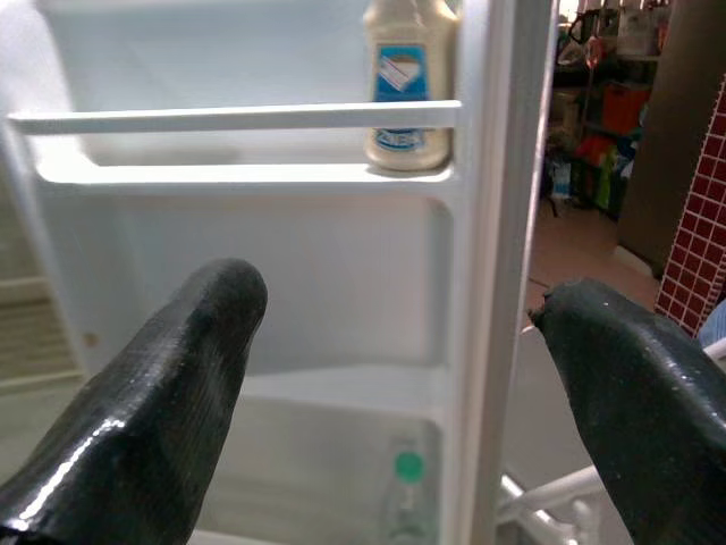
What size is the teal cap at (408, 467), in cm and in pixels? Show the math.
True size ≈ 2.8 cm
Opposite edges: (395, 467), (423, 467)
Size in pixels = 423 - 395 = 28 px
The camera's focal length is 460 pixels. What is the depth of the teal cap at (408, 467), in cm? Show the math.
Distance = focal length · true size / size in pixels = 460 · 2.8 / 28 = 46.0 cm
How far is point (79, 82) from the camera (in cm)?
35.6
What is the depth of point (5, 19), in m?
0.336
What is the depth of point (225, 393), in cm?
7.9
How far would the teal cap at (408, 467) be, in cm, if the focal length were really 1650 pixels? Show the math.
Distance = focal length · true size / size in pixels = 1650 · 2.8 / 28 = 165.0 cm
